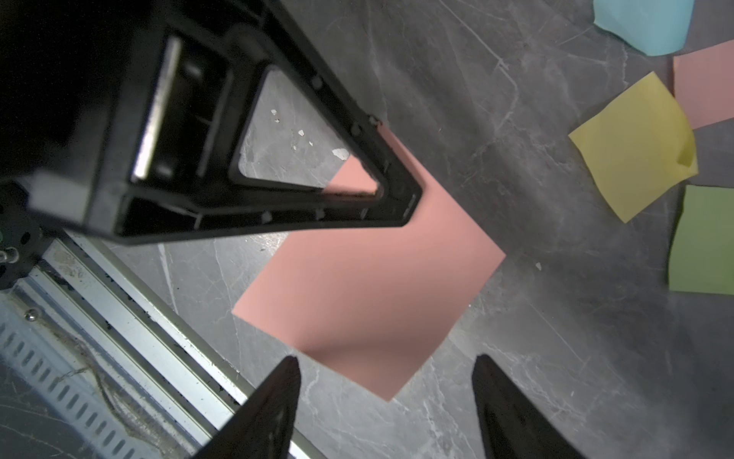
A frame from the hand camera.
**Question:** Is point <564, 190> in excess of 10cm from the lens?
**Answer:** Yes.

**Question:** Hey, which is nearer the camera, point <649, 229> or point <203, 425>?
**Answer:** point <649, 229>

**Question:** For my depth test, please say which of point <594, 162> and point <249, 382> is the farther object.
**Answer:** point <249, 382>

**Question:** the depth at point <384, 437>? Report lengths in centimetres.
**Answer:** 21.7

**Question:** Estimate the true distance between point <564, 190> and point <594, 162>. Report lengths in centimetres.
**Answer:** 2.7

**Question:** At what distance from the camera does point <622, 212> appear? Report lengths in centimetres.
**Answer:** 19.3

